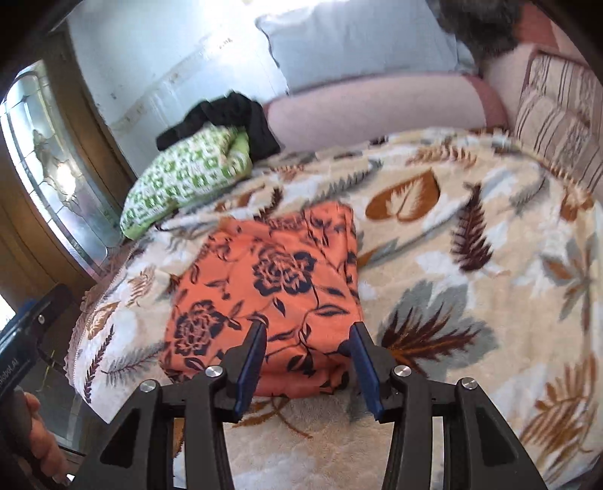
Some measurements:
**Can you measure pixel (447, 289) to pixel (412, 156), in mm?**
about 356 mm

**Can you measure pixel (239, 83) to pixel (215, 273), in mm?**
about 865 mm

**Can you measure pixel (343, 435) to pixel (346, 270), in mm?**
about 166 mm

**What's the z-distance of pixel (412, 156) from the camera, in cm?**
about 44.1 cm

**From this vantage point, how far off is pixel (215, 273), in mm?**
about 294 mm

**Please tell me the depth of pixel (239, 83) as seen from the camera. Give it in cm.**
about 69.7 cm

